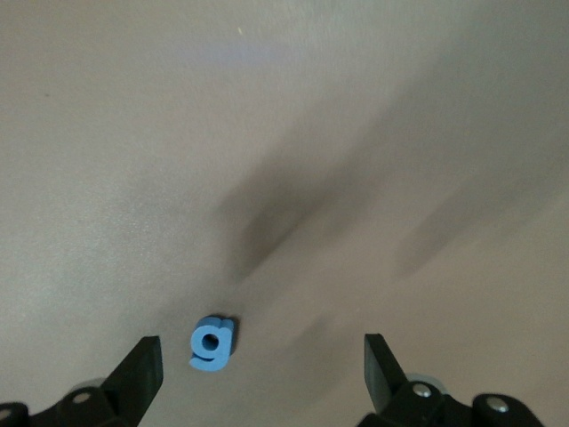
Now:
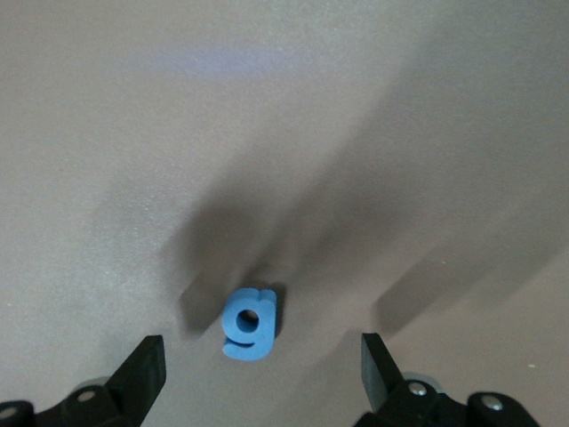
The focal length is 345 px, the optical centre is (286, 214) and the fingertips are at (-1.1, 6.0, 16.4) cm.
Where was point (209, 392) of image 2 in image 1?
[176, 393]
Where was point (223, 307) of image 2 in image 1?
[193, 329]
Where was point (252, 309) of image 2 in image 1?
[214, 333]
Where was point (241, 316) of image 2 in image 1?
[205, 338]
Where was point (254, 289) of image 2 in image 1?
[218, 318]
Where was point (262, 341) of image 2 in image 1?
[220, 357]
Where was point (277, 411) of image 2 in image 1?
[228, 410]
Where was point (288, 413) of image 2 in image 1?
[237, 411]
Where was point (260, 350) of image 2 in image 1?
[218, 363]
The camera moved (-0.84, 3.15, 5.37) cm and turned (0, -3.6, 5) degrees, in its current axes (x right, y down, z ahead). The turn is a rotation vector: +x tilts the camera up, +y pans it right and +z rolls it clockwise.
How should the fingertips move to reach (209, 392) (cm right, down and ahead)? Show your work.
In image 1: (176, 393)
Lens distortion: small
With the camera's turn undone = (176, 393) rotated by (0, 3.6, -5) degrees = (215, 398)
Shift in x = 215 − 209 = 6 px, too small to triangulate
Depth ≈ 17.2 cm
Right of the camera = (x − centre x) × depth / focal length = (209 − 286) × 17.2 / 345 = -3.8 cm
Down from the camera = (y − centre y) × depth / focal length = (392 − 214) × 17.2 / 345 = 8.9 cm
From the fingertips = (right, down, depth) − fingertips = (-3.8, 8.9, 17.2) − (-1.1, 6.0, 16.4) = (-2.7, 2.9, 0.8) cm
Between the fingers? no
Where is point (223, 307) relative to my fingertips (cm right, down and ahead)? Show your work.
In image 1: (193, 329)
Lens distortion: small
With the camera's turn undone = (193, 329) rotated by (0, 3.6, -5) degrees = (226, 334)
Shift in y = 334 − 307 = 27 px
Pixels from centre = 334 − 214 = 120 px
Depth = (focal length × move down − pixels from centre × move ahead) / shift = (345 × 3.15 − 120 × 5.37) / 27 = (1086.75 − 644.4) / 27 = 442.35 / 27 = 16.4 cm
Right of the camera = (x − centre x) × depth / focal length = (223 − 286) × 16.4 / 345 = -3.0 cm
Down from the camera = (y − centre y) × depth / focal length = (307 − 214) × 16.4 / 345 = 4.4 cm
From the fingertips = (right, down, depth) − fingertips = (-3.0, 4.4, 16.4) − (-1.1, 6.0, 16.4) = (-1.9, -1.6, 0.0) cm
Between the fingers? maybe
